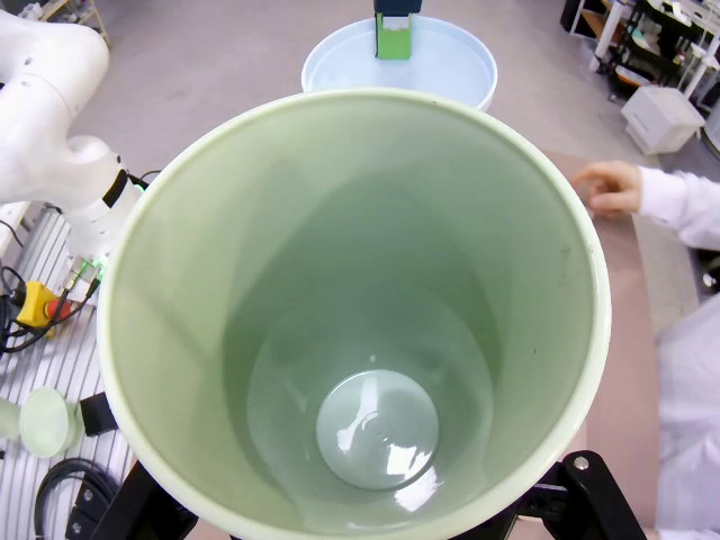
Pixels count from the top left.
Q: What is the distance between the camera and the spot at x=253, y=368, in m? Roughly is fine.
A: 0.14m
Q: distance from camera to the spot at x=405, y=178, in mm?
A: 119mm
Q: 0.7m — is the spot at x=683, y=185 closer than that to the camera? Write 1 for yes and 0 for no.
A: 1
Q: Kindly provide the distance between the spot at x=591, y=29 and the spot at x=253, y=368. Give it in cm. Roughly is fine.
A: 333cm
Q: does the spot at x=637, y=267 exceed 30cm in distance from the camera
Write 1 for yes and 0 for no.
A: 1
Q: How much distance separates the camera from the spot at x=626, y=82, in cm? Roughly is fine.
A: 201cm
